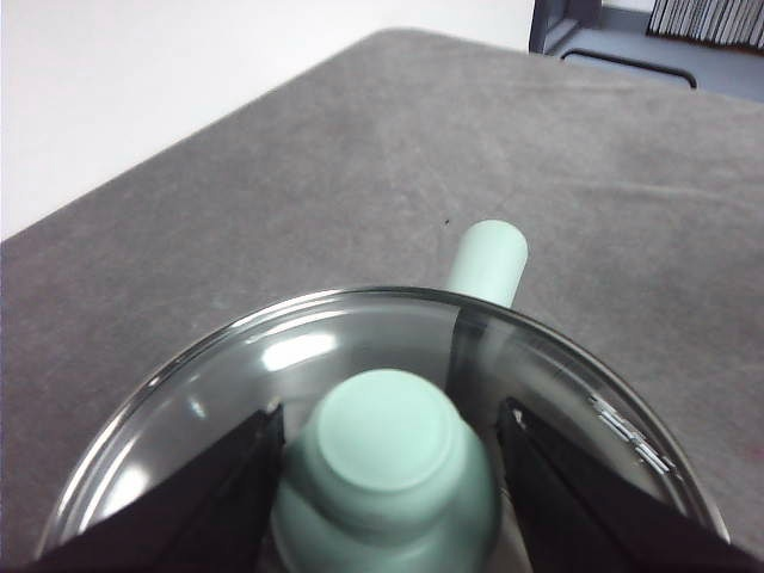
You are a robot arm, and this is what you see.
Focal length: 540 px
**Could you estimate how far the green knob @ <387, 467> is from the fingertips of the gripper? Use inches.**
0.9

